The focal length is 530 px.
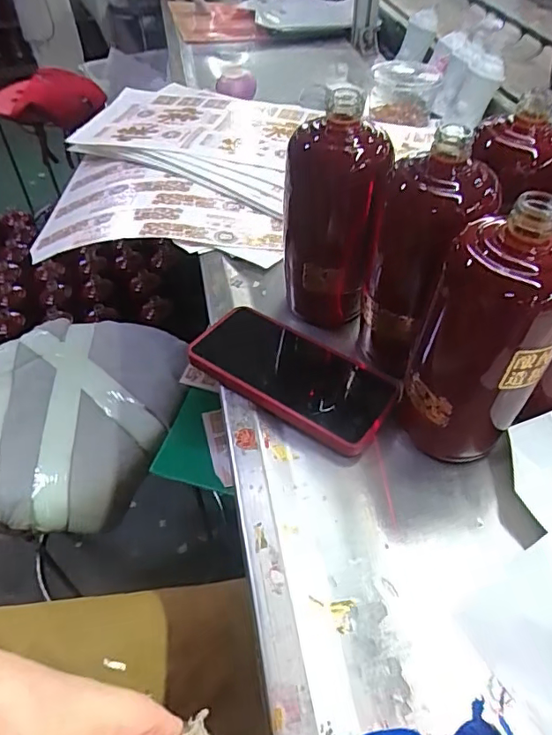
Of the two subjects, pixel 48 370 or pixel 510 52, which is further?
pixel 510 52

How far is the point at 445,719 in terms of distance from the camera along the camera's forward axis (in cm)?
28.4

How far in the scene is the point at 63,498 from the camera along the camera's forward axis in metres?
0.682

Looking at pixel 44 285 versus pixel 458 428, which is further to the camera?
pixel 44 285

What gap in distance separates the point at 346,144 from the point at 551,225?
173mm

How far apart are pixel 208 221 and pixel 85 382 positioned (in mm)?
322

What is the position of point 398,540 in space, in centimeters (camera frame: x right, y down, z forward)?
(8.1, 11.5, 35.5)

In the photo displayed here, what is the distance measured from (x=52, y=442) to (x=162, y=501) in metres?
0.459

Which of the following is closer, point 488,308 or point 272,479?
point 488,308

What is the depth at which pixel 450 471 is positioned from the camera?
1.296ft

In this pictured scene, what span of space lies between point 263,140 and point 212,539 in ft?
2.535

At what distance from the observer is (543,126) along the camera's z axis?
40.1 centimetres

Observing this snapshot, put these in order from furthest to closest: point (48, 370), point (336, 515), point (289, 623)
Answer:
point (48, 370) → point (336, 515) → point (289, 623)

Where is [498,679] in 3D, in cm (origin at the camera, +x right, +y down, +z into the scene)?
(12.4, 17.4, 29.7)

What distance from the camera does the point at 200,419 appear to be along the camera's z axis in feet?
2.443

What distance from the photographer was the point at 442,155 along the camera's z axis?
34.9cm

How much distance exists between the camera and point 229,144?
2.401 ft

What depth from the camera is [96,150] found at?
76.2 centimetres

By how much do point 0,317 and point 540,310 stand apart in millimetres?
1127

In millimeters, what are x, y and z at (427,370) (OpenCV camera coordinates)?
(111, 2, 390)

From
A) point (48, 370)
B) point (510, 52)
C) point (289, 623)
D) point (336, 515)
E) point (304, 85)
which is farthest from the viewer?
point (304, 85)

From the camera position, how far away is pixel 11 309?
1204 mm

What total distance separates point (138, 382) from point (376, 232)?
1.560 feet
